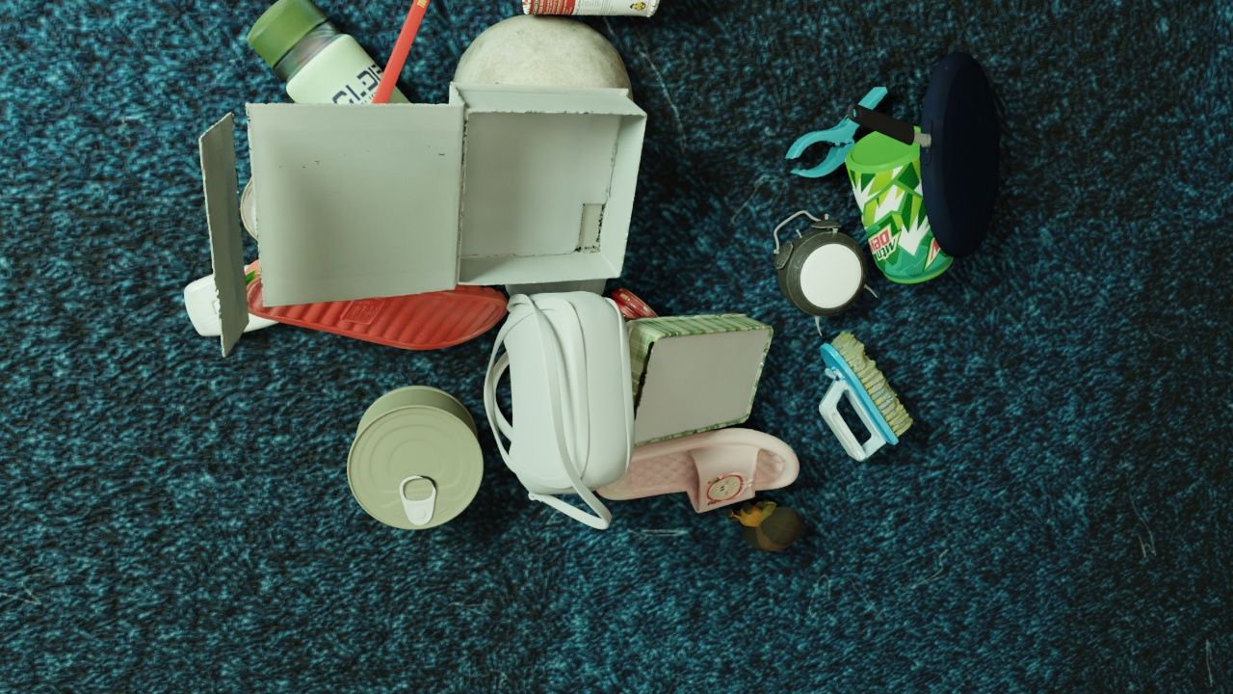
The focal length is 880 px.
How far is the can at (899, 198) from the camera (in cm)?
89.3
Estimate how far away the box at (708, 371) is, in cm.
87.0
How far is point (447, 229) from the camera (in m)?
0.67
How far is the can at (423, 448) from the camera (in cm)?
88.1
